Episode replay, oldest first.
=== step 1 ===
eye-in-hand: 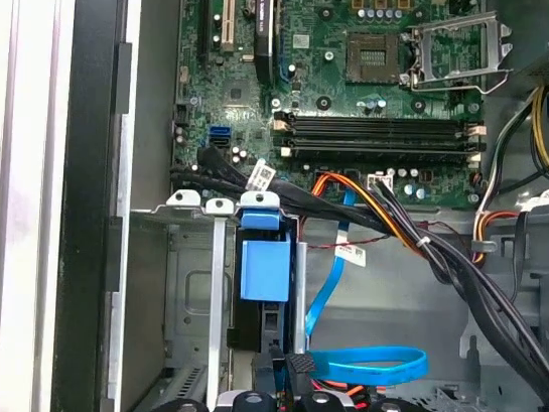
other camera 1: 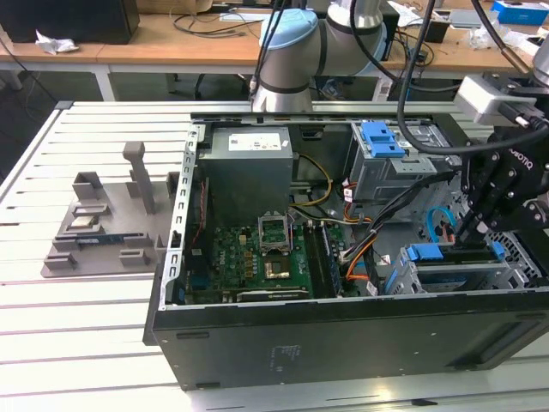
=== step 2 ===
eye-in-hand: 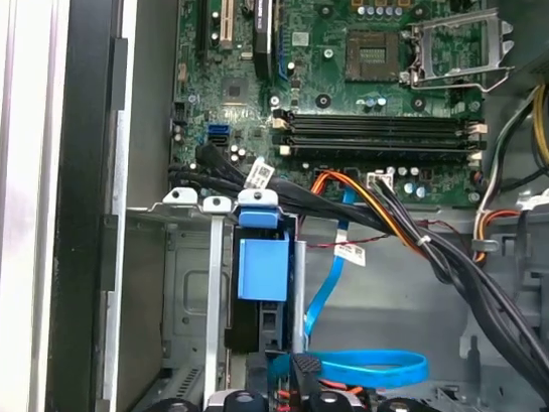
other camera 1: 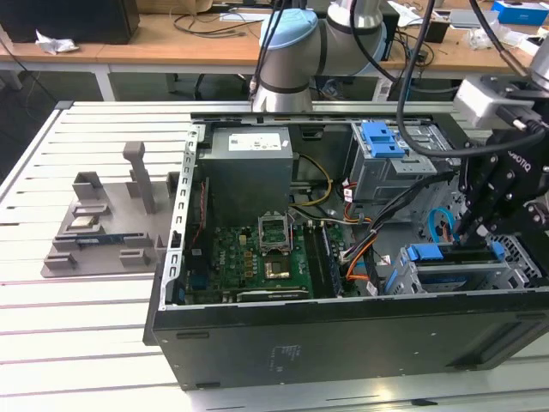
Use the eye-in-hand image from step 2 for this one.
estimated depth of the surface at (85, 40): 16.4cm
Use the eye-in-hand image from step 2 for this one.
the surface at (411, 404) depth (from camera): 11.0cm
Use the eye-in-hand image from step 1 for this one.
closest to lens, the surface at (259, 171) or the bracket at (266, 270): the bracket at (266, 270)
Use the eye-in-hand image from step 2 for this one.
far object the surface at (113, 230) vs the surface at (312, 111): the surface at (312, 111)
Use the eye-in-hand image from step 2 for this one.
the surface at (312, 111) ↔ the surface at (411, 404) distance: 24.9cm
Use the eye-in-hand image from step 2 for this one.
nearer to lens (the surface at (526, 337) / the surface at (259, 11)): the surface at (526, 337)
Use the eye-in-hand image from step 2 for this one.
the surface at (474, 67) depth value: 31.7cm
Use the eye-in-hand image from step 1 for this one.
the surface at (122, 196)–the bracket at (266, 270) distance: 7.0cm
